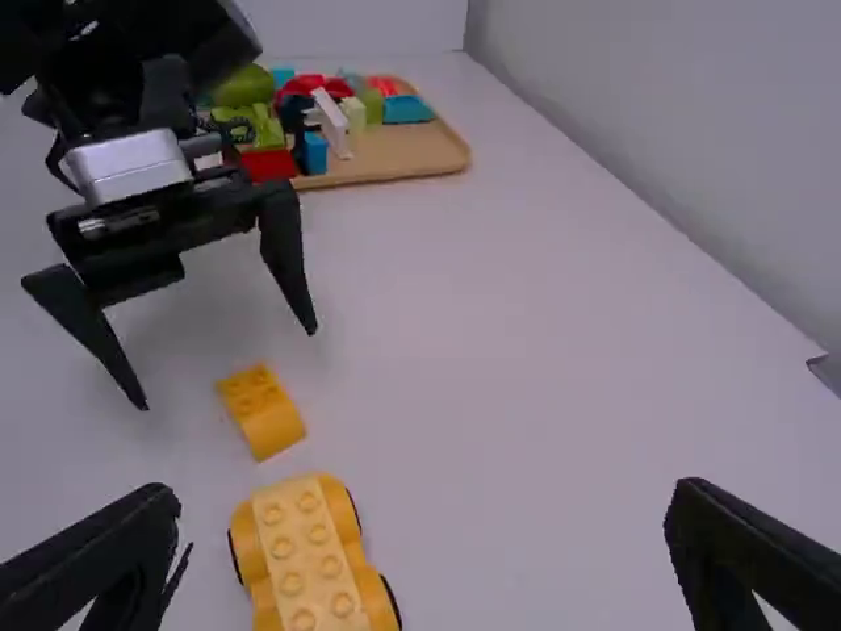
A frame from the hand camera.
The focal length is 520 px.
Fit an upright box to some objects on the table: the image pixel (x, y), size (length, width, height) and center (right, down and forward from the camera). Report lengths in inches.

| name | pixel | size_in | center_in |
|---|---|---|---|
| yellow toy block | [270, 422] | [2.0, 1.3, 0.8] | [-3.7, 2.3, 11.9] |

